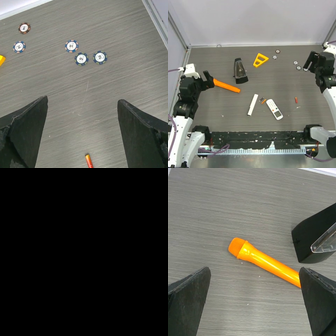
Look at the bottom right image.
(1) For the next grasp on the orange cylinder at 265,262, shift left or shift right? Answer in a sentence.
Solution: Relative to the gripper, the orange cylinder at 265,262 is on the right.
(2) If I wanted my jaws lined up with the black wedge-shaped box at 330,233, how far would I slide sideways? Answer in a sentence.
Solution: The off-center distance of the black wedge-shaped box at 330,233 from the gripper centerline is 15 cm right.
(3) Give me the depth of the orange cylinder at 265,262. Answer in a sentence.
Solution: The scene depth at the orange cylinder at 265,262 is 36 cm.
